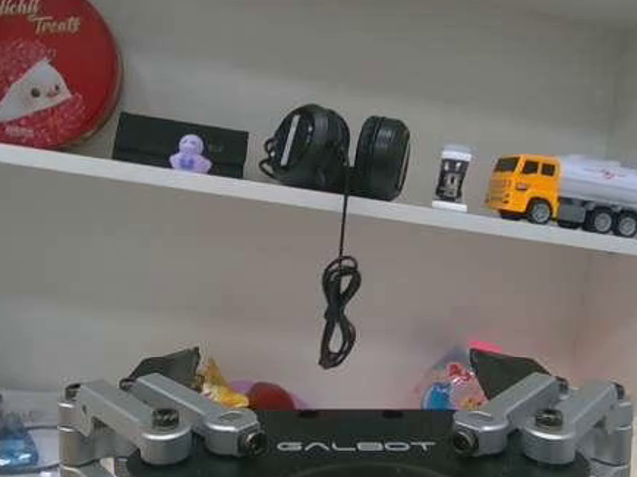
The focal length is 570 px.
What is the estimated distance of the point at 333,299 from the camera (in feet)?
1.921

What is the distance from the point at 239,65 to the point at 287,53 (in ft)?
0.237

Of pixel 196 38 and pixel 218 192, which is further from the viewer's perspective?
pixel 196 38

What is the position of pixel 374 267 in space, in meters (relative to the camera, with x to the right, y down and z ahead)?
(0.083, 0.043, 0.871)

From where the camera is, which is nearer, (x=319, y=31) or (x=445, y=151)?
(x=445, y=151)

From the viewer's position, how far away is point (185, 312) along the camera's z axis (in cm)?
83.7

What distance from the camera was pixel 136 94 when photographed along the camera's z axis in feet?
2.630

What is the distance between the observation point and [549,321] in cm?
92.0

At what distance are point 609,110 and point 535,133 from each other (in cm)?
13.1

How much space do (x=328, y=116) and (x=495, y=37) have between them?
38.9cm

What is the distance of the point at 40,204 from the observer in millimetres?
796

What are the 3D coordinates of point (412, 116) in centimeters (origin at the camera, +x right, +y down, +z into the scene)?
(14.0, -18.4, 86.3)

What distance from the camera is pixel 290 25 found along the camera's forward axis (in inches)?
32.45

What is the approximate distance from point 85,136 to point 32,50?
123 millimetres

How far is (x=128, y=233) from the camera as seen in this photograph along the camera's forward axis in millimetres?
818

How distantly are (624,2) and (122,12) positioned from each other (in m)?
0.699

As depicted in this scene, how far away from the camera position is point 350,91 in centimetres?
84.6

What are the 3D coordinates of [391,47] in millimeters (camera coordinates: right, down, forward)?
(108, -285, 849)

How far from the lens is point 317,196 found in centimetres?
60.9

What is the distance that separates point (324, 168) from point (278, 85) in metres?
0.258

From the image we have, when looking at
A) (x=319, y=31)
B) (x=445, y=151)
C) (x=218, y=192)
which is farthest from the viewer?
(x=319, y=31)

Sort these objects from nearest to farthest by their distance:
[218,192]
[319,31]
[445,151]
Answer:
[218,192] → [445,151] → [319,31]

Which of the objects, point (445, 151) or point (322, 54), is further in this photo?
point (322, 54)
